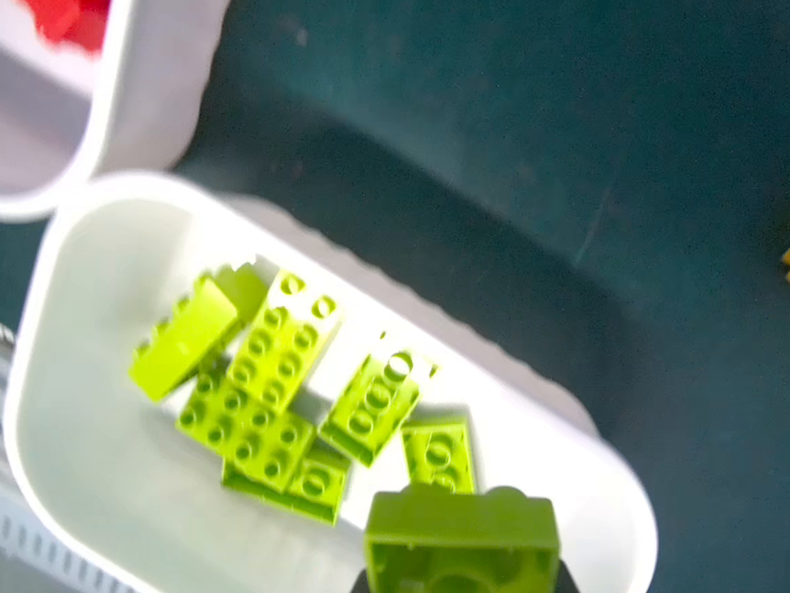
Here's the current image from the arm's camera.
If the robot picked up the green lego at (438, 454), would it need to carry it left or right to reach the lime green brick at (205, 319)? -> Left.
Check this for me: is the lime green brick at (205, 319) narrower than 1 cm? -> No.
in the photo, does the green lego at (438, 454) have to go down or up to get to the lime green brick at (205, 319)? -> Up.
